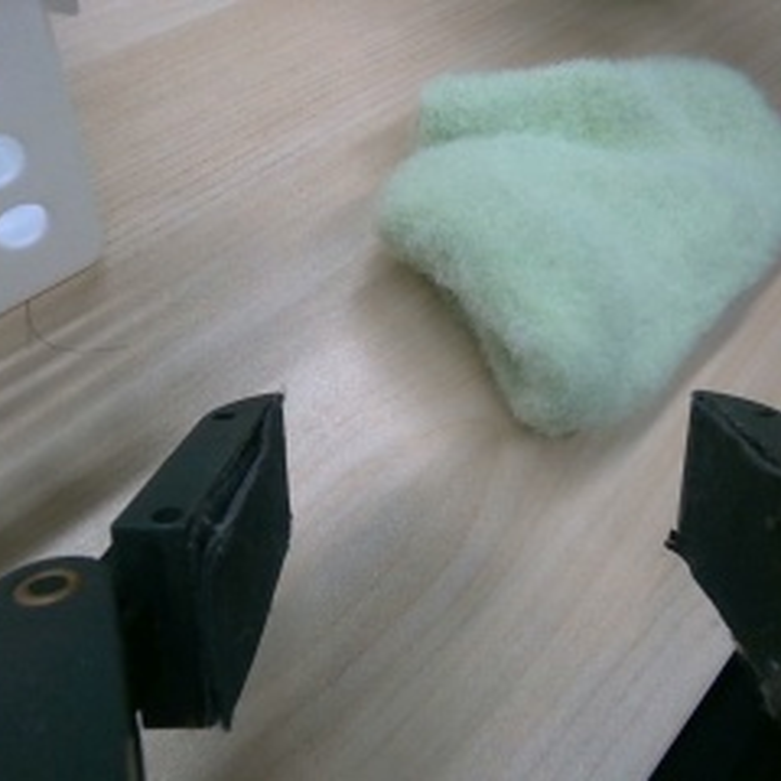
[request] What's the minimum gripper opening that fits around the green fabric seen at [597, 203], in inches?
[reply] Width-wise, the green fabric seen at [597, 203] comes in at 3.0 inches.
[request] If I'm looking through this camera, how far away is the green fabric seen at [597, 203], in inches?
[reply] The camera's distance to the green fabric seen at [597, 203] comes out to 6.0 inches.
